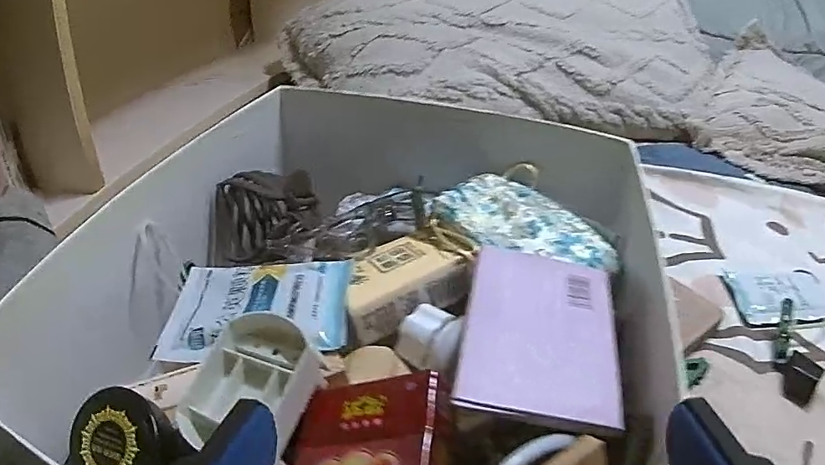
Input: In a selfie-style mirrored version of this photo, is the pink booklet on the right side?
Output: no
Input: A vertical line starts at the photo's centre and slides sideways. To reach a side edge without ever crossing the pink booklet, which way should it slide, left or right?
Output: left
